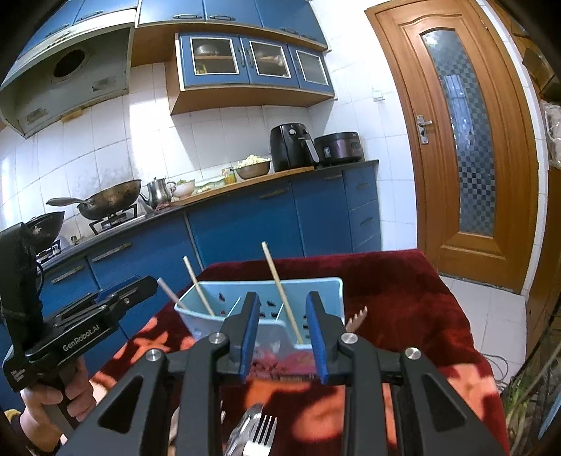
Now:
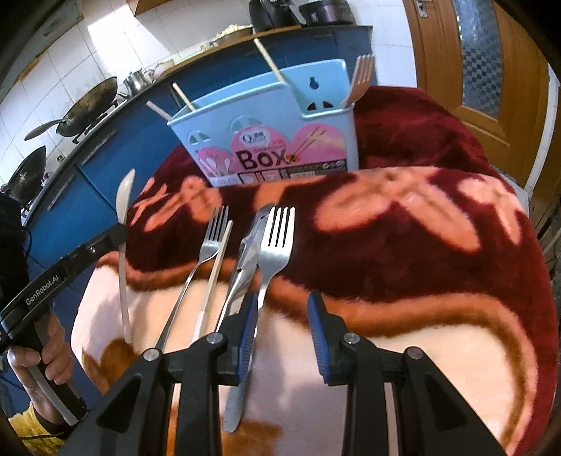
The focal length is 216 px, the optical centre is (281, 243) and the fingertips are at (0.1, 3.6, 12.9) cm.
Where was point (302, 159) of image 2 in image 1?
[292, 370]
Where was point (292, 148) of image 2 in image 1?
[283, 363]
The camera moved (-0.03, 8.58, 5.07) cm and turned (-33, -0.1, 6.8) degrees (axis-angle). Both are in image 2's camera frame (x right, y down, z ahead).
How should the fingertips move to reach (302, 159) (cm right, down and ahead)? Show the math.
Same point in image 1: (292, 370)
Lens distortion: too large to triangulate
Estimated depth ≈ 19.9 cm
Right of the camera ≈ 2.1 cm
Down from the camera ≈ -8.3 cm
From the fingertips = (right, down, depth) − fingertips = (2.1, -8.3, 19.9) − (0.1, 3.6, 12.9) = (2.0, -11.9, 7.0) cm
Between the fingers? no
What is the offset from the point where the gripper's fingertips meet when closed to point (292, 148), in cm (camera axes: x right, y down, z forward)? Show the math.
Same point in image 1: (283, 363)
Lens distortion: too large to triangulate
Estimated depth ≈ 19.0 cm
Right of the camera ≈ 1.1 cm
Down from the camera ≈ -9.0 cm
From the fingertips = (right, down, depth) − fingertips = (1.1, -9.0, 19.0) − (0.1, 3.6, 12.9) = (1.0, -12.6, 6.1) cm
Between the fingers? no
